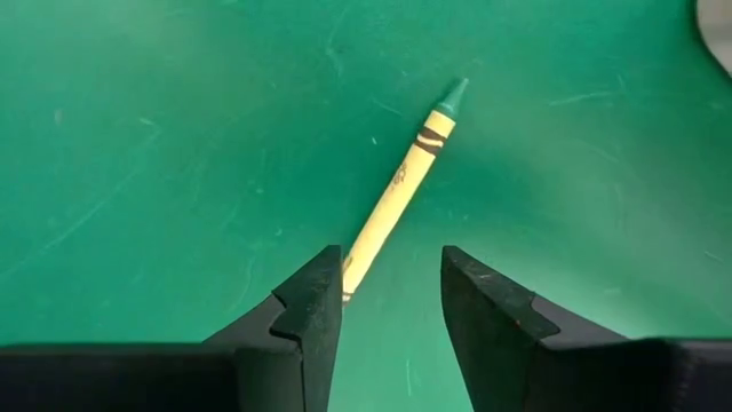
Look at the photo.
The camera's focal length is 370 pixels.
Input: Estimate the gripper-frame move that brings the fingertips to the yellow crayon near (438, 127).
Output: Right: 1.4 cm, then up: 3.6 cm, then forward: 2.6 cm
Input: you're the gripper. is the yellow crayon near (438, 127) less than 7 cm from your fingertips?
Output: Yes
